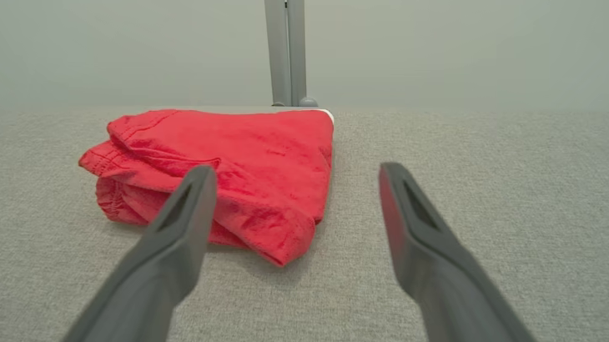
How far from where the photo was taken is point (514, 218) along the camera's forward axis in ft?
1.016

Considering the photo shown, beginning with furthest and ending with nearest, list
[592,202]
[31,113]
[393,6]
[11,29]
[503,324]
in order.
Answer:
1. [11,29]
2. [393,6]
3. [31,113]
4. [592,202]
5. [503,324]

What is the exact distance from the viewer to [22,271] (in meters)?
0.272

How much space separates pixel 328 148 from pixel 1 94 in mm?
919

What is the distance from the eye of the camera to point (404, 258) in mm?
89

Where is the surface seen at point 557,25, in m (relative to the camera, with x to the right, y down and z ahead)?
(0.447, -0.257, 0.727)

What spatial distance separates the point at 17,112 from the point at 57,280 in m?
0.374

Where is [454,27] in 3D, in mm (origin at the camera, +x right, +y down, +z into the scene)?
(272, -260, 746)

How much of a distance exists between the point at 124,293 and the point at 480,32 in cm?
80.8

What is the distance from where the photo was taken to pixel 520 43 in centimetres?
75.0

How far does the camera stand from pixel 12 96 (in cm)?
89.1

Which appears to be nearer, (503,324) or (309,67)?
(503,324)

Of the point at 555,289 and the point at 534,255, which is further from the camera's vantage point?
the point at 534,255

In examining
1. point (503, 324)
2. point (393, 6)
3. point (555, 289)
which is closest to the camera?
point (503, 324)

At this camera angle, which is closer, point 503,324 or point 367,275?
point 503,324

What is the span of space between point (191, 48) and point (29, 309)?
0.647 metres

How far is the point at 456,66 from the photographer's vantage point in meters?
0.783

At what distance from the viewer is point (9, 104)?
90.3cm

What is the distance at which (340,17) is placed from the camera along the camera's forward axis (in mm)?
755

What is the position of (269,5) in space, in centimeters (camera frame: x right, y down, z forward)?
(-6.6, -30.9, 74.9)

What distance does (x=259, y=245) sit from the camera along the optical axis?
0.247m

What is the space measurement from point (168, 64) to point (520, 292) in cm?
75.8

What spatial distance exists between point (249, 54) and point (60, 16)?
39.5 cm
